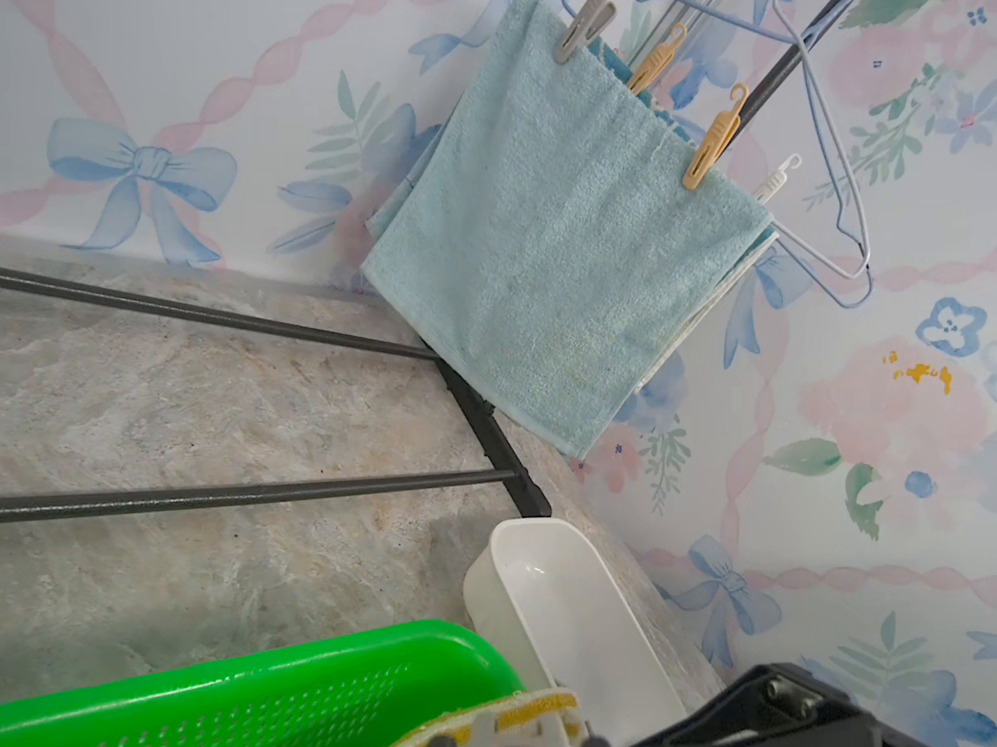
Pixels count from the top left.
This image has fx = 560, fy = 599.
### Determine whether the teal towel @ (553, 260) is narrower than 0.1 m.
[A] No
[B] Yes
A

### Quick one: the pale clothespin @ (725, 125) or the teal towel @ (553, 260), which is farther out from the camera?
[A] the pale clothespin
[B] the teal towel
B

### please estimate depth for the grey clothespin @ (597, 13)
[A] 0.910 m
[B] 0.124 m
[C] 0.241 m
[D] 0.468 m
D

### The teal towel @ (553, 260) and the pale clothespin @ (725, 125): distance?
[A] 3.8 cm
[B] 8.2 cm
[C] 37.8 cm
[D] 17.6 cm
D

